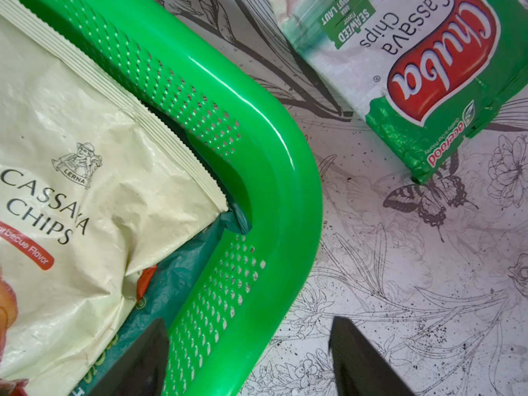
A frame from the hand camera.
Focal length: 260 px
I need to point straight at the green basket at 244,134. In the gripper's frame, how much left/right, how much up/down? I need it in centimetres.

0.6 cm left; 4.7 cm up

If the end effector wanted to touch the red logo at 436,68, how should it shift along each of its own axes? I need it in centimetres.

15.4 cm right; 7.3 cm up; 17.6 cm forward

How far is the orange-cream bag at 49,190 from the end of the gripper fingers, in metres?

0.166 m

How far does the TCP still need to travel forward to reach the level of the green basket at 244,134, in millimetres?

80 mm

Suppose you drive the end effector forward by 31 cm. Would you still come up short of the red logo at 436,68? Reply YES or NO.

NO

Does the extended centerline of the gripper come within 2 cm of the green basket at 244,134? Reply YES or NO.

NO

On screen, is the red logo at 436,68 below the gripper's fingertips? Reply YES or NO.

NO

